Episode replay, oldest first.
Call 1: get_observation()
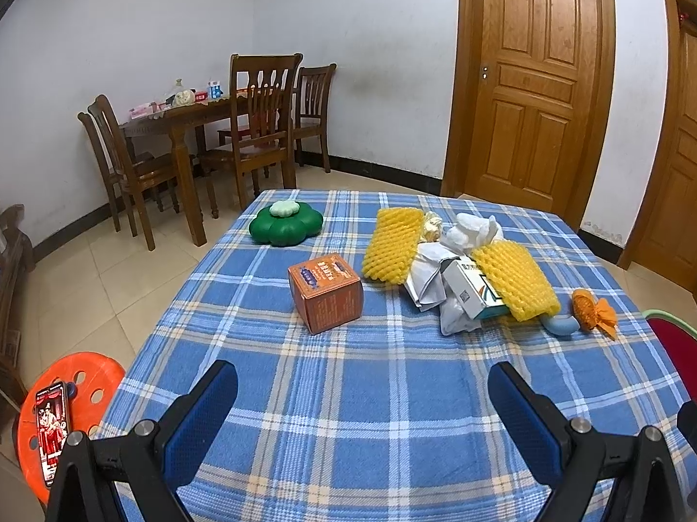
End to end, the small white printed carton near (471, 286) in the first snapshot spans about 58 millimeters.
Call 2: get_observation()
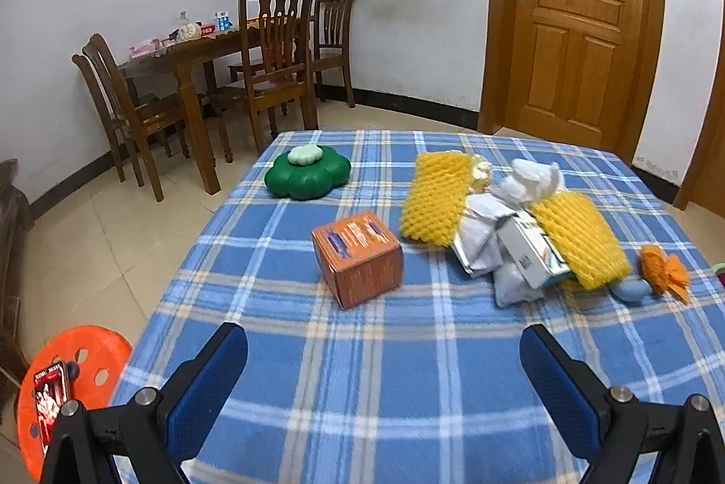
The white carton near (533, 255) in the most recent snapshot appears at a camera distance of 197 millimeters.
